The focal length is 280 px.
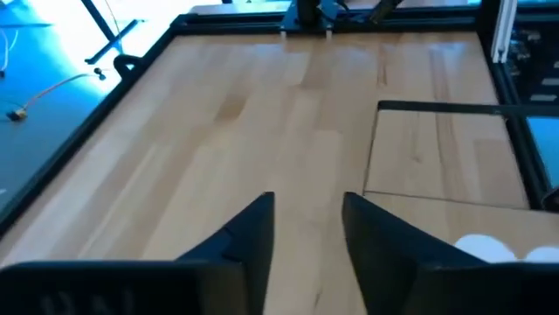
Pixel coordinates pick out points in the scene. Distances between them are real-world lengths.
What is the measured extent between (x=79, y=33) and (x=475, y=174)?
4121mm

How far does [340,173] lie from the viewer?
41.2 centimetres

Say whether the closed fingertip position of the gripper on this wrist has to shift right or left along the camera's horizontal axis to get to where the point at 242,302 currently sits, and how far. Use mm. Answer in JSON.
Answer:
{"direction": "left", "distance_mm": 19}

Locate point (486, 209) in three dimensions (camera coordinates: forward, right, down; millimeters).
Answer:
(301, 220, 53)

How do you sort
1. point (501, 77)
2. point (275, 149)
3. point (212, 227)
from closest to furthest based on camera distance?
1. point (212, 227)
2. point (275, 149)
3. point (501, 77)

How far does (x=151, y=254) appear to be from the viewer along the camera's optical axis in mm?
378

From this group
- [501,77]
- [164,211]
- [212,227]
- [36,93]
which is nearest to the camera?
[212,227]

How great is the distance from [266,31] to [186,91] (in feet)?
0.833

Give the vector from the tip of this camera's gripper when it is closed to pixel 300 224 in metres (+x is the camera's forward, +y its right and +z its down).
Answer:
(0.263, 0.014, 0.065)

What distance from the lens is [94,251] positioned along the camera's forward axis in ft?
1.292

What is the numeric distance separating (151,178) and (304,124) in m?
0.269

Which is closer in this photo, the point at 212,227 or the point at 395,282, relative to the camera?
the point at 395,282

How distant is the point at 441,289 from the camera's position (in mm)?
49

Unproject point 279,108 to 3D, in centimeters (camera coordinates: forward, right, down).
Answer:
(52.1, -0.4, -9.6)

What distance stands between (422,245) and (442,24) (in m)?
0.684

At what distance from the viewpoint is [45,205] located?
0.458 metres

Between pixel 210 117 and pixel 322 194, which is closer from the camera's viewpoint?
pixel 322 194

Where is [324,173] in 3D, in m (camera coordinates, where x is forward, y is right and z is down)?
(0.416, 0.062, 0.020)

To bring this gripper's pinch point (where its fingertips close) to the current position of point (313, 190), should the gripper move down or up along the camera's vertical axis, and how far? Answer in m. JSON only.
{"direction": "down", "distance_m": 0.024}

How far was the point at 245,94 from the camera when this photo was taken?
0.561 m

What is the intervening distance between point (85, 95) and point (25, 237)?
246.9cm

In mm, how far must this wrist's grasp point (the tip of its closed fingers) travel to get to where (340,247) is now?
259

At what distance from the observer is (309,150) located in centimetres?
44.8

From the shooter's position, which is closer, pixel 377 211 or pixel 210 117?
pixel 377 211

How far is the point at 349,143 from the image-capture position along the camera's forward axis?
17.51 inches

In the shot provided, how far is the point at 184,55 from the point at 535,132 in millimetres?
707

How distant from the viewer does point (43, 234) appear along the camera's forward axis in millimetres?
423
